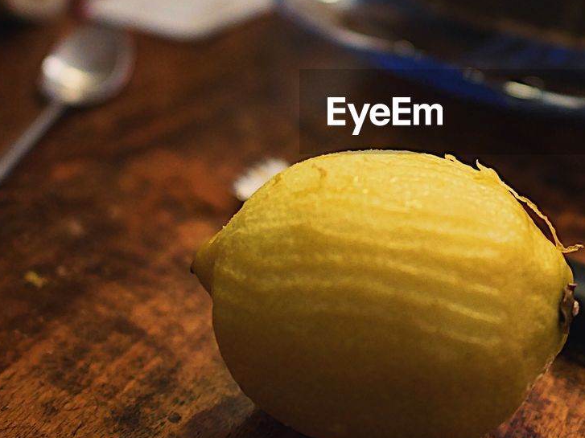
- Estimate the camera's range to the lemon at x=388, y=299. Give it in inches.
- Approximately 11.7 in
